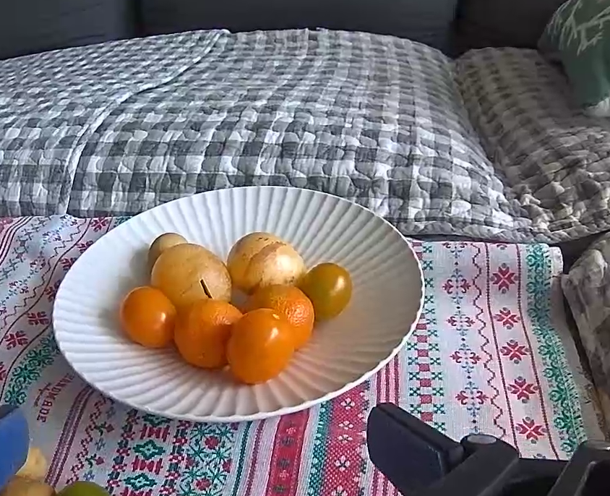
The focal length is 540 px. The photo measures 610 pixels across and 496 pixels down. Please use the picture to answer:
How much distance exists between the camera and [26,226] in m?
0.411

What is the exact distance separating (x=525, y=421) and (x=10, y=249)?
0.391 meters

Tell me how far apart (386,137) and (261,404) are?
264mm

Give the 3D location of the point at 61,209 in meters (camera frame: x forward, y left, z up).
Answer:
(0.430, 0.208, 0.036)

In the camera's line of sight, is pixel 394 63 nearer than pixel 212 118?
No

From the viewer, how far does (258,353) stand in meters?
0.247

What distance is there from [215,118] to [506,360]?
1.033ft

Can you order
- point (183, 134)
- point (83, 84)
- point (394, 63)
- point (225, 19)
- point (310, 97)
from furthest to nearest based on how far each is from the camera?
1. point (225, 19)
2. point (394, 63)
3. point (83, 84)
4. point (310, 97)
5. point (183, 134)

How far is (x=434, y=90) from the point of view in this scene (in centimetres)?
59.0

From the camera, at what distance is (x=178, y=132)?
0.448 m

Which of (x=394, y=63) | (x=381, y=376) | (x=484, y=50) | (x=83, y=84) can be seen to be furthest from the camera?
(x=484, y=50)

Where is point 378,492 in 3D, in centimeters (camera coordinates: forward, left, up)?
(22.1, -3.6, -10.7)

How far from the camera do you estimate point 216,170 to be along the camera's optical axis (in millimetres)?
419

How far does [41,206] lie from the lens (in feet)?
1.414

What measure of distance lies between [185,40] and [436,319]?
2.117 feet

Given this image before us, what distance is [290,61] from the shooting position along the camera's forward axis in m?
0.668

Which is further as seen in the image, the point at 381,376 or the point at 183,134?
the point at 183,134

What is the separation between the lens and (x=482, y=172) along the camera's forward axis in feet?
1.348

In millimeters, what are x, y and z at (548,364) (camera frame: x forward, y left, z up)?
(283, -142, -63)

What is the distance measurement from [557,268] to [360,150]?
17.3 centimetres

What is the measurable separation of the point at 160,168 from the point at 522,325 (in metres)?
0.300

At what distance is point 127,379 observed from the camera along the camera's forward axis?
24.6cm

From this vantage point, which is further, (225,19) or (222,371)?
(225,19)
